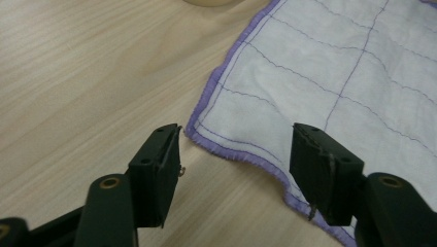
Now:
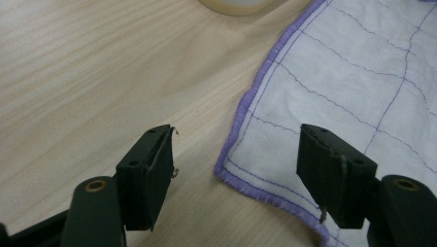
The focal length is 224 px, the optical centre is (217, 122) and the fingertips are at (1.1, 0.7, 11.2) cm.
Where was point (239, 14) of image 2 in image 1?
[213, 5]
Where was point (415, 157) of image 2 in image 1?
[375, 118]
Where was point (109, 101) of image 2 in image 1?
[96, 81]
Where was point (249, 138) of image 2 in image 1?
[219, 106]
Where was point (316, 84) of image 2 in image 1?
[283, 60]
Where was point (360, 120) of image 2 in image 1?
[324, 89]
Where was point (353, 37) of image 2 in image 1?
[319, 19]
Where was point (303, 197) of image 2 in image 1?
[265, 149]
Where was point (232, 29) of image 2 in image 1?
[206, 17]
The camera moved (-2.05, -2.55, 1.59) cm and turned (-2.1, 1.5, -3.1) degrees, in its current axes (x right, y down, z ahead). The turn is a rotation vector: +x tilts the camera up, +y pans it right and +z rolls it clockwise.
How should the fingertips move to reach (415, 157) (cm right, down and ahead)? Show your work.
Same point in image 1: (375, 118)
Lens distortion: small
Without the rotation = (375, 118) rotated by (2.1, -1.5, 3.1) degrees = (367, 118)
Parallax in x = 367 - 415 = -48 px
Pixels from centre = 367 - 217 = 150 px
Depth = (focal length * move right - pixels from centre * move ahead) / parallax = (224 * (-2.05) - 150 * 1.59) / (-48) = (-459.2 - 238.5) / (-48) = -697.7 / (-48) = 14.5 cm
Right of the camera: about 13.0 cm
Down from the camera: about 2.3 cm
Offset = (right, down, depth) - fingertips = (13.0, 2.3, 14.5) - (1.1, 0.7, 11.2) = (11.9, 1.6, 3.3) cm
If I closed now, would that point be between the fingertips? no
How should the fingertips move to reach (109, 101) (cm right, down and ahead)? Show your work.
Same point in image 1: (96, 81)
Lens distortion: small
Without the rotation = (96, 81) rotated by (2.1, -1.5, 3.1) degrees = (90, 65)
Parallax in y = 65 - 101 = -36 px
Pixels from centre = 65 - 122 = -57 px
Depth = (focal length * move down - pixels from centre * move ahead) / parallax = (224 * (-2.55) - (-57) * 1.59) / (-36) = (-571.2 - (-90.63)) / (-36) = -480.57 / (-36) = 13.3 cm
Right of the camera = (x - centre x) * depth / focal length = (109 - 217) * 13.3 / 224 = -6.4 cm
Down from the camera = (y - centre y) * depth / focal length = (101 - 122) * 13.3 / 224 = -1.2 cm
Offset = (right, down, depth) - fingertips = (-6.4, -1.2, 13.3) - (1.1, 0.7, 11.2) = (-7.5, -1.9, 2.1) cm
If I closed now, would that point be between the fingertips? no
